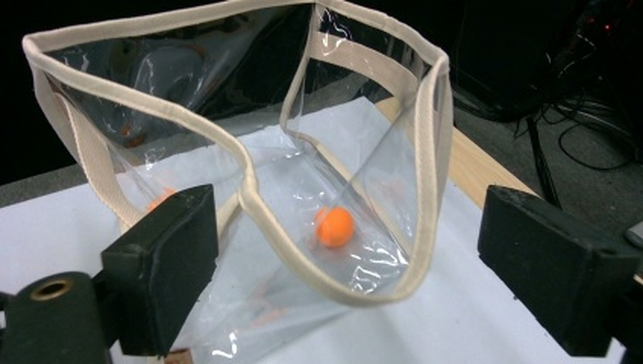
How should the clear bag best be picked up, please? Gently grip its fabric-trimmed edge.
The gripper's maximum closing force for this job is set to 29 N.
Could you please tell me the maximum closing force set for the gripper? The maximum closing force is set to 29 N.
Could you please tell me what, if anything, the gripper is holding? The gripper does not appear to be holding anything, as its jaws are open.
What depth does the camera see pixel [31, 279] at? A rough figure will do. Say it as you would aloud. Twelve inches.
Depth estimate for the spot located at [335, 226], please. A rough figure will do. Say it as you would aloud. Twelve inches.
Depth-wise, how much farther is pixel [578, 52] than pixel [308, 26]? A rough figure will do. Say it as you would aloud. Forty-five inches.
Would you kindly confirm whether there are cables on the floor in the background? Yes, some dark cables are lying on the floor in the background.
